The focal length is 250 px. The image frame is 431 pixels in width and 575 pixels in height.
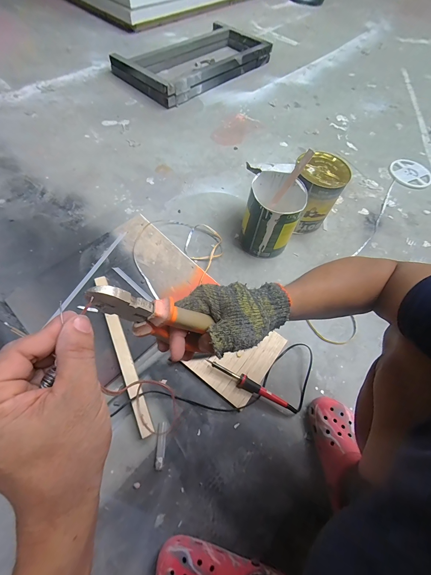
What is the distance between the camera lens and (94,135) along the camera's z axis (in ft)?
3.611

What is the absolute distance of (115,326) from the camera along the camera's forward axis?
2.119ft

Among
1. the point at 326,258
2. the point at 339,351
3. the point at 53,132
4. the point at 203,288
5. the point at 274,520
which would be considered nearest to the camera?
the point at 203,288

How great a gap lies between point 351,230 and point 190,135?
0.786m

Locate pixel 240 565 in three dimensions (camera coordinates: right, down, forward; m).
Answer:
(0.044, 0.485, 0.444)

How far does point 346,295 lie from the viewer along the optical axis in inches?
13.28

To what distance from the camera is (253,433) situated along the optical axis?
585mm

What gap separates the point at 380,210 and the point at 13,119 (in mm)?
1608

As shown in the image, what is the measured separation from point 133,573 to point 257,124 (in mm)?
1551

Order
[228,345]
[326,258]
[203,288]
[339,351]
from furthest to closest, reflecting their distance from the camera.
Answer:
[326,258] → [339,351] → [203,288] → [228,345]

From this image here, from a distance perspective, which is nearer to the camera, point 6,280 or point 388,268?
point 388,268

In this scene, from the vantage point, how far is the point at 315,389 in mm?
647

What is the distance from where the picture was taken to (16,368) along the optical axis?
155 millimetres

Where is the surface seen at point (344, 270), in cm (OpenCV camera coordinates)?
(17.8, -2.3, 35.1)

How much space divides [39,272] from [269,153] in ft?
3.316

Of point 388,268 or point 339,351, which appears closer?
point 388,268

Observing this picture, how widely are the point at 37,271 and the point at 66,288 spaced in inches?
4.81

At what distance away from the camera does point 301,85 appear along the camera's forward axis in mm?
1489

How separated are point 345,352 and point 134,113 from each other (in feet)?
4.309

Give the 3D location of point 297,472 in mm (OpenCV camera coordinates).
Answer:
(180, 403, 556)

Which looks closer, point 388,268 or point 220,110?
point 388,268

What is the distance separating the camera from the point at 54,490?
5.28 inches

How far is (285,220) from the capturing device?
0.690 m
